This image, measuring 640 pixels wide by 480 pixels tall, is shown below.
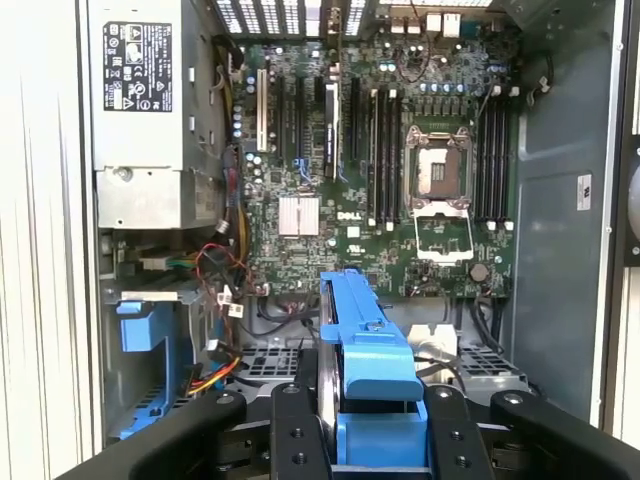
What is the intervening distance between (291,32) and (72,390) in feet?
1.620

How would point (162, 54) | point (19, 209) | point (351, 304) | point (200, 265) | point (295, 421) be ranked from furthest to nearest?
point (19, 209) > point (200, 265) > point (162, 54) > point (351, 304) > point (295, 421)

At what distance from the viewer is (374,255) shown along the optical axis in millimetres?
465

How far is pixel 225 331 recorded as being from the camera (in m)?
0.404

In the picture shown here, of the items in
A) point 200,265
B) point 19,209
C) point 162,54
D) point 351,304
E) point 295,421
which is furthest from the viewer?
point 19,209

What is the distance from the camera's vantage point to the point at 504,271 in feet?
1.547

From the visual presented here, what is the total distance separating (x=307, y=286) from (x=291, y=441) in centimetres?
38.3

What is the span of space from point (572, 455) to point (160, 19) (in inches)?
13.60

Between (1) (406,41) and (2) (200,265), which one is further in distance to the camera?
(1) (406,41)

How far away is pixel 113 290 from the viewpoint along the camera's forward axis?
1.040 ft

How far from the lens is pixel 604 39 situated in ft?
1.032

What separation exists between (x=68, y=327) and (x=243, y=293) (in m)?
0.231

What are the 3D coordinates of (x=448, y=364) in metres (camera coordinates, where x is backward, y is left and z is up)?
(-0.381, -0.124, -0.115)

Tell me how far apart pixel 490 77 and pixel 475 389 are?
34.4cm

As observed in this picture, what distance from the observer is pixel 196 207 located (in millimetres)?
345

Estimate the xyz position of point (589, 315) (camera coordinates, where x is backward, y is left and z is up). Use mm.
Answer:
(-326, -224, -58)

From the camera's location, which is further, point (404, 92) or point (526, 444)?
point (404, 92)

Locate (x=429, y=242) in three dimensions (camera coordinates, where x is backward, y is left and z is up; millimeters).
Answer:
(-465, -129, 4)

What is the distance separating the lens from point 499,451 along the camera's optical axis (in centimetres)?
10.5

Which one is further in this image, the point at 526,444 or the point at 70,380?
the point at 70,380

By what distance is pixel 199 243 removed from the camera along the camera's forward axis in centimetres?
44.1

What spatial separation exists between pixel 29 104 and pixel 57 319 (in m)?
0.258

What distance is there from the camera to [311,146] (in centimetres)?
45.2
